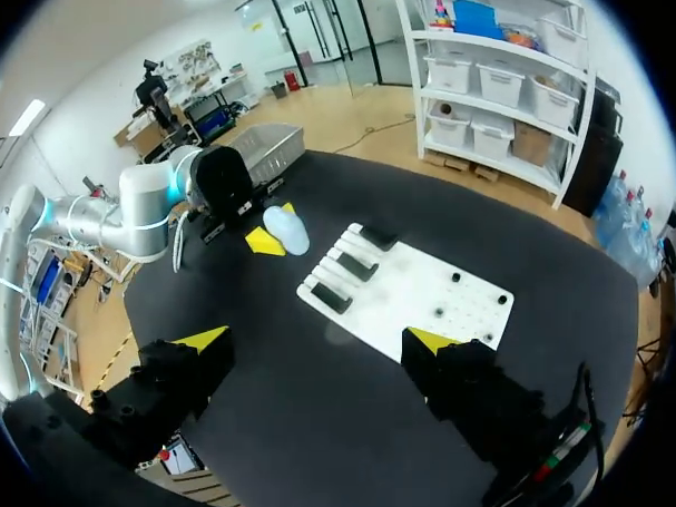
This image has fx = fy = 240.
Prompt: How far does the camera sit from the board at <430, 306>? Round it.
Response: I'd estimate 12 inches.

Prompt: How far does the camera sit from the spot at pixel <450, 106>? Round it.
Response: I'd estimate 44 inches.

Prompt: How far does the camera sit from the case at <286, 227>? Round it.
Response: I'd estimate 8 inches.

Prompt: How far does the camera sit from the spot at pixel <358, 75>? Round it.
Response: I'd estimate 113 inches.

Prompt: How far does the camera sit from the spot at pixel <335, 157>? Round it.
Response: I'd estimate 22 inches.

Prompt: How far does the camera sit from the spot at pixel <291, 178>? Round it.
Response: I'd estimate 21 inches.

